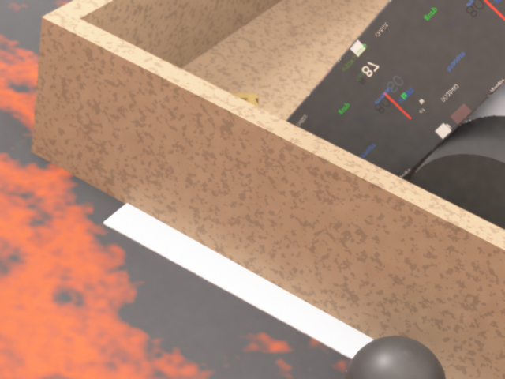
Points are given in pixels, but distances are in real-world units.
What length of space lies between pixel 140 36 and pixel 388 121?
13.7 centimetres

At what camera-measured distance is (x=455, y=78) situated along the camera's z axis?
46.7 cm

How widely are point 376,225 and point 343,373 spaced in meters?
0.064

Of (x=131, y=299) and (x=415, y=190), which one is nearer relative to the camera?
(x=415, y=190)

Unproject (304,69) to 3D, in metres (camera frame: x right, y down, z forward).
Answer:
(0.030, -0.069, 0.633)

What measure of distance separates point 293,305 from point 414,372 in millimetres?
84

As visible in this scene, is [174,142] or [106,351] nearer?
[106,351]

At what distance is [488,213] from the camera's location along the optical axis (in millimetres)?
472

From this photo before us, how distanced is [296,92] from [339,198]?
175 millimetres

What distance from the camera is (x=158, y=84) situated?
46.8 centimetres

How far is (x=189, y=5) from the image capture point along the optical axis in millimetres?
582

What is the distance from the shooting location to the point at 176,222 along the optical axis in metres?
0.502

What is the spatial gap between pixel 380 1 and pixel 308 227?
0.977 feet

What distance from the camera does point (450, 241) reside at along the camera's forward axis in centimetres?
42.8

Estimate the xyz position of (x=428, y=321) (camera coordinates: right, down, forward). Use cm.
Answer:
(7.3, 5.5, 45.2)

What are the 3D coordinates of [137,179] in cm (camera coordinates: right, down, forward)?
(-5.3, -0.5, 50.2)

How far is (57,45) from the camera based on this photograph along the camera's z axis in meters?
0.488

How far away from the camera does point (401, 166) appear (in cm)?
50.3

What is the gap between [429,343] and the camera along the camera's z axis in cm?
45.8

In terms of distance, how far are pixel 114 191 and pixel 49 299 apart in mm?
76
